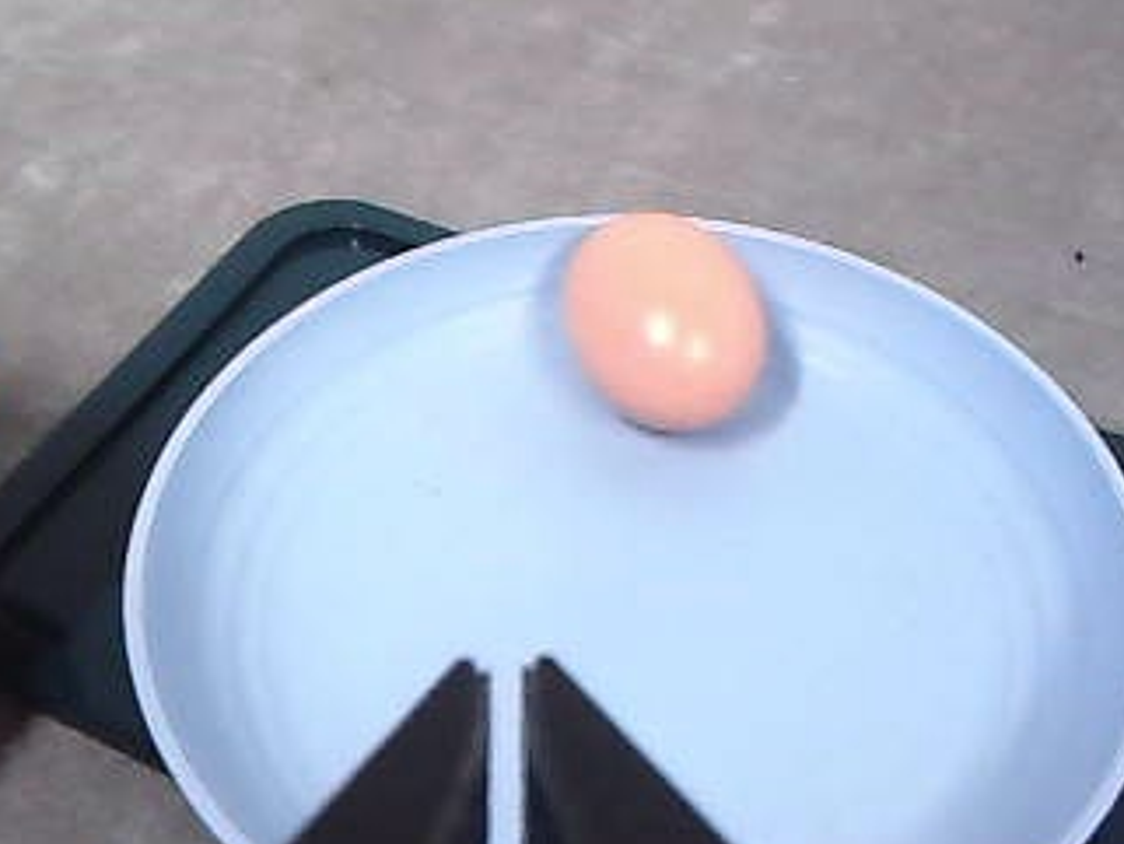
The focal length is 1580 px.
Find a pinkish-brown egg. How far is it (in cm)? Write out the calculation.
Location: (660, 302)
Edges: (665, 215), (665, 429)
Size in pixels = 429 − 215 = 214 px
Real size ≈ 4.9 cm
Distance from the camera = focal length × real size ÷ size in pixels = 1580 × 4.9 ÷ 214 = 36.2 cm
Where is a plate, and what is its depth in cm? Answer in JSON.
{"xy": [863, 607], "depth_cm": 32.6}
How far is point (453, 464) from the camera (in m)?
0.357
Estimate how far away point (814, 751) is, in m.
0.303
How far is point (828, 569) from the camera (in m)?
0.334
